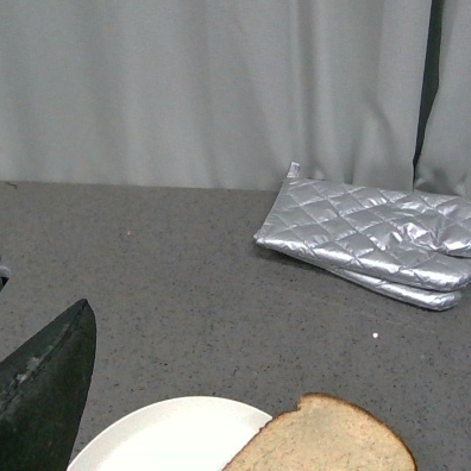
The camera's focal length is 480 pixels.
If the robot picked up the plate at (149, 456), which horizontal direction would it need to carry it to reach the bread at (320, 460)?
Right.

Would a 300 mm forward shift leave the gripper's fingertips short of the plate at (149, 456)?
Nope.

